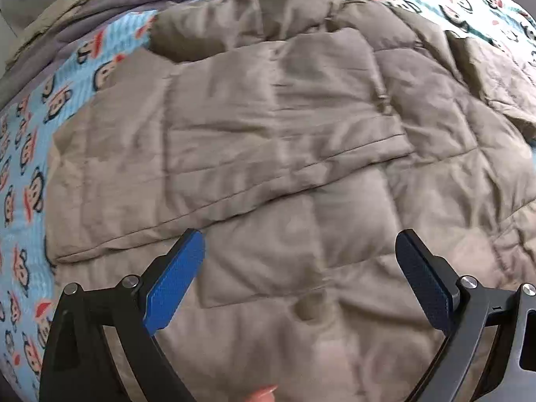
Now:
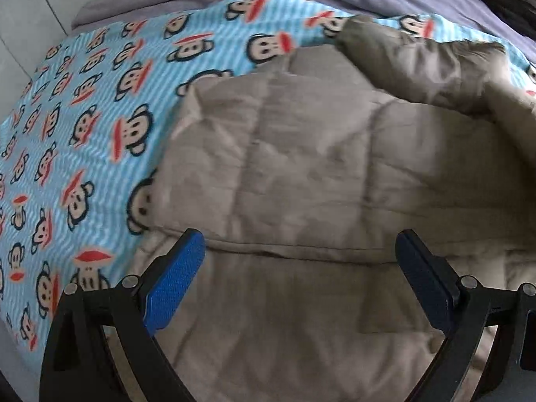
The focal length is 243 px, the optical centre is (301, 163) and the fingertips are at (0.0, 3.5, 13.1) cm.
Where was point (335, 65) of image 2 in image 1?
[142, 62]
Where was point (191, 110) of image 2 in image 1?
[54, 156]
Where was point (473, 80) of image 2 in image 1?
[280, 3]
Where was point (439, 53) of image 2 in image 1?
out of view
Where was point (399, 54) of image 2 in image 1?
[187, 21]
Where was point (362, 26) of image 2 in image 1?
[160, 15]
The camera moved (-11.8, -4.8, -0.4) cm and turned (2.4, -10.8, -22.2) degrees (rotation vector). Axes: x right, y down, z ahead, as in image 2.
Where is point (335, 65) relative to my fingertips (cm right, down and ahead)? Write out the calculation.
In image 1: (142, 62)
Lens distortion: too large to triangulate
Depth by eye ≈ 24.0 cm
Right of the camera ≈ 3.6 cm
Down from the camera ≈ -10.3 cm
From the fingertips = (right, down, depth) − fingertips = (3.6, -10.3, 24.0) − (0.0, 3.5, 13.1) = (3.6, -13.8, 10.9) cm
Would the fingertips close on that exact spot? no
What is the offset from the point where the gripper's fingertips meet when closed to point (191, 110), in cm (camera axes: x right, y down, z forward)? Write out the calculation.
In image 1: (54, 156)
Lens distortion: too large to triangulate
Depth by eye ≈ 21.9 cm
Right of the camera ≈ -10.8 cm
Down from the camera ≈ -5.2 cm
From the fingertips = (right, down, depth) − fingertips = (-10.8, -5.2, 21.9) − (0.0, 3.5, 13.1) = (-10.8, -8.7, 8.8) cm
Would the fingertips close on that exact spot? no
